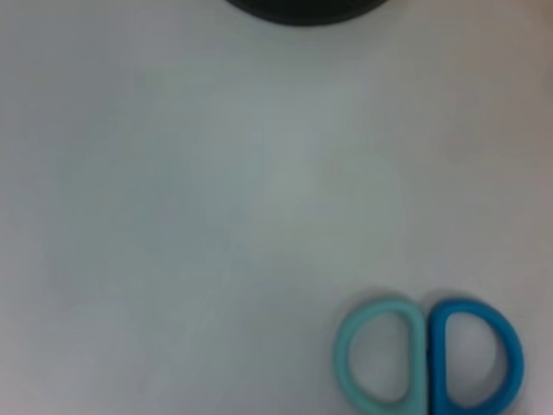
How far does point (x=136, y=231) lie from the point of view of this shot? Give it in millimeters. Looks like 200 millimeters.
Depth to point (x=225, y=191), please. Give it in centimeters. The camera is 20.2 centimeters from point (x=225, y=191).
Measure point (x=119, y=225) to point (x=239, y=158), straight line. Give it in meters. The distance is about 0.041 meters.
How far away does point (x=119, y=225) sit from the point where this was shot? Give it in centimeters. Estimated at 20.1 centimeters.
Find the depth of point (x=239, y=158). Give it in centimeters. Point (x=239, y=158) sits about 20.3 centimeters away.
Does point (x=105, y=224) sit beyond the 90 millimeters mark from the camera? Yes
